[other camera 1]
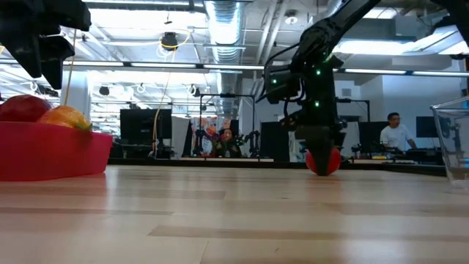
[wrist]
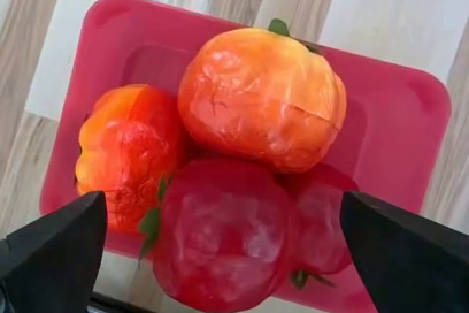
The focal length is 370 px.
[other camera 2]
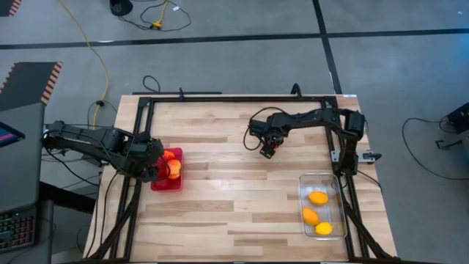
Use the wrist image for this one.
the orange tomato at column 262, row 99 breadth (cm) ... 7.2
